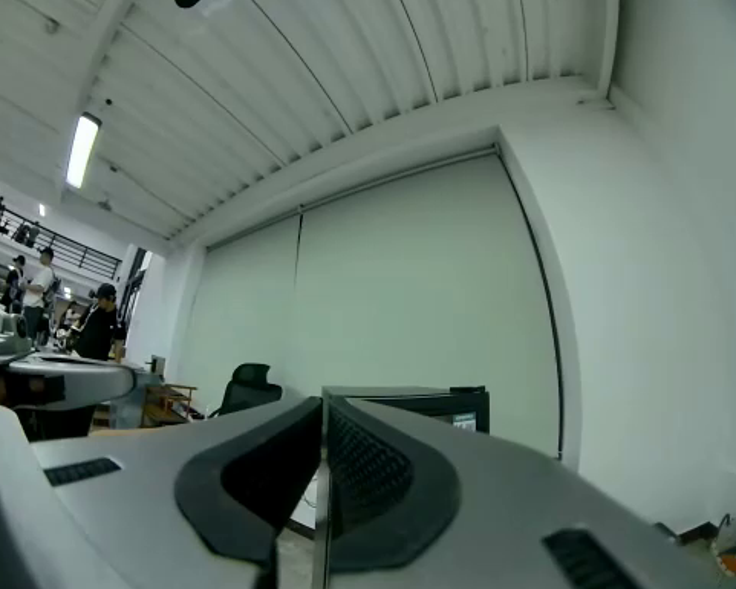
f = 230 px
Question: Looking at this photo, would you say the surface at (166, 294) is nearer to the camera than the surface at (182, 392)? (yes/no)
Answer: no

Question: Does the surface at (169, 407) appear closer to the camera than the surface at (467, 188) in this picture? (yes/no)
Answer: no

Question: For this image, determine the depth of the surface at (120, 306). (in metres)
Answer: 4.43

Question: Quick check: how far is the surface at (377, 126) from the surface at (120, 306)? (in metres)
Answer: 7.96

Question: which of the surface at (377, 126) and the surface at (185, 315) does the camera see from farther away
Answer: surface at (185, 315)

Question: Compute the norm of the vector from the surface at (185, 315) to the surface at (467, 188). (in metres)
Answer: 3.28

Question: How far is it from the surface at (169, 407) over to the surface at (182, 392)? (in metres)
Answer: 0.24

